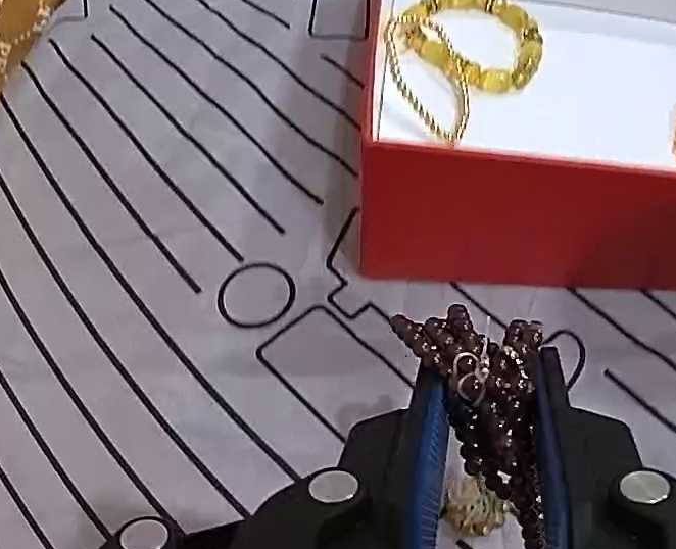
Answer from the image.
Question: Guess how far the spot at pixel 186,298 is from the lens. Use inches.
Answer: 8.3 inches

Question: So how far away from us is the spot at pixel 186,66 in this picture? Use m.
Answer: 0.271 meters

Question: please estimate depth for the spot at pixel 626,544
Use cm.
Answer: 6.9 centimeters

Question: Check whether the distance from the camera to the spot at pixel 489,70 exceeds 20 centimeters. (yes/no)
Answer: yes

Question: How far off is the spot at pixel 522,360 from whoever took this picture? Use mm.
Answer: 116 millimeters

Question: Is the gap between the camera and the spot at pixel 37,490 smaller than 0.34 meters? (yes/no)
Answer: yes

